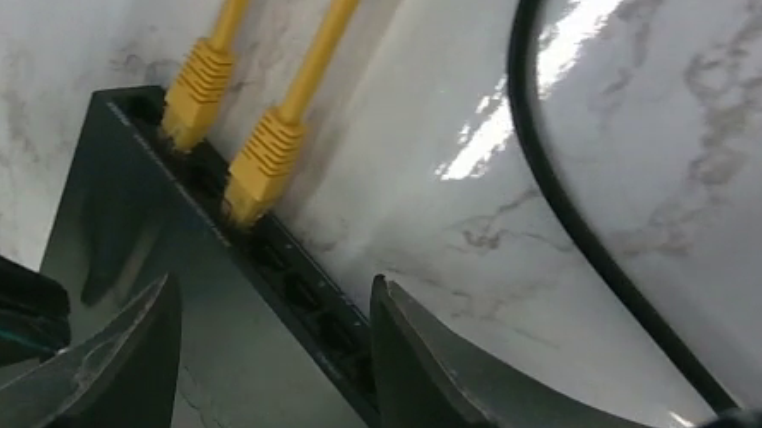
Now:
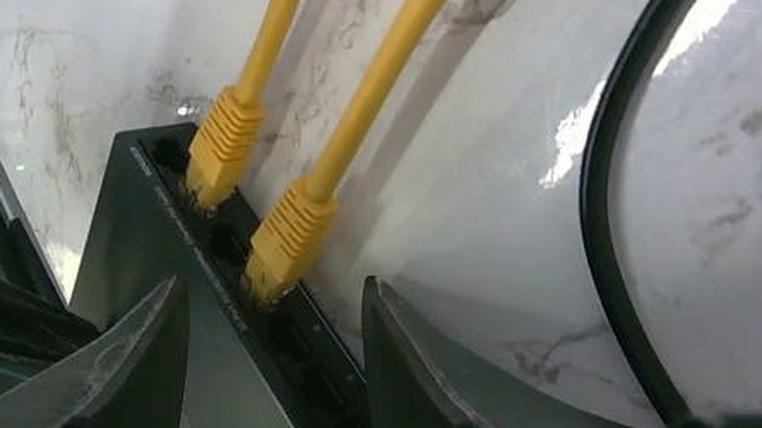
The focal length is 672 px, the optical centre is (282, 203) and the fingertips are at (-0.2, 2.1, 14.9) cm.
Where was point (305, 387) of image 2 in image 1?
[287, 291]
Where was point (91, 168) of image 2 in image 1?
[50, 147]
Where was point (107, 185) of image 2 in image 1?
[83, 143]
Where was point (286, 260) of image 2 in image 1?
[263, 180]
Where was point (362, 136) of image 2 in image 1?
[325, 66]
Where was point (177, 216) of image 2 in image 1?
[157, 157]
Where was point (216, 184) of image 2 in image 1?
[193, 125]
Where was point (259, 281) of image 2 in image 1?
[237, 206]
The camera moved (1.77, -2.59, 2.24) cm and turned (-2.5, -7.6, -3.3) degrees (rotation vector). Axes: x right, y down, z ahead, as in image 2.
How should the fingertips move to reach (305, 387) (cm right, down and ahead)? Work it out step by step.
In image 1: (287, 291)
Lens distortion: small
Without the rotation = (287, 291) rotated by (2.5, 7.6, 3.3) degrees = (372, 265)
Disparity in y = 265 - 387 = -122 px
Pixels from centre = 265 - 203 = 62 px
Depth = (focal length · move down - pixels from centre · move ahead) / disparity = (672 · (-2.59) - 62 · 2.24) / (-122) = (-1740.48 - 138.88) / (-122) = -1879.36 / (-122) = 15.4 cm
Right of the camera = (x - centre x) · depth / focal length = (305 - 282) · 15.4 / 672 = 0.5 cm
Down from the camera = (y - centre y) · depth / focal length = (387 - 203) · 15.4 / 672 = 4.2 cm
From the fingertips = (right, down, depth) - fingertips = (0.5, 4.2, 15.4) - (-0.2, 2.1, 14.9) = (0.7, 2.1, 0.5) cm
Would closing now pinch that exact spot? maybe
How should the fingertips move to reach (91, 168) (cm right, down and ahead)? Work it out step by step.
In image 1: (50, 147)
Lens distortion: small
Without the rotation = (50, 147) rotated by (2.5, 7.6, 3.3) degrees = (149, 109)
Disparity in y = 109 - 168 = -59 px
Pixels from centre = 109 - 203 = -94 px
Depth = (focal length · move down - pixels from centre · move ahead) / disparity = (672 · (-2.59) - (-94) · 2.24) / (-59) = (-1740.48 - (-210.56)) / (-59) = -1529.92 / (-59) = 25.9 cm
Right of the camera = (x - centre x) · depth / focal length = (91 - 282) · 25.9 / 672 = -7.4 cm
Down from the camera = (y - centre y) · depth / focal length = (168 - 203) · 25.9 / 672 = -1.3 cm
From the fingertips = (right, down, depth) - fingertips = (-7.4, -1.3, 25.9) - (-0.2, 2.1, 14.9) = (-7.2, -3.4, 11.0) cm
Would closing now pinch that exact spot? no
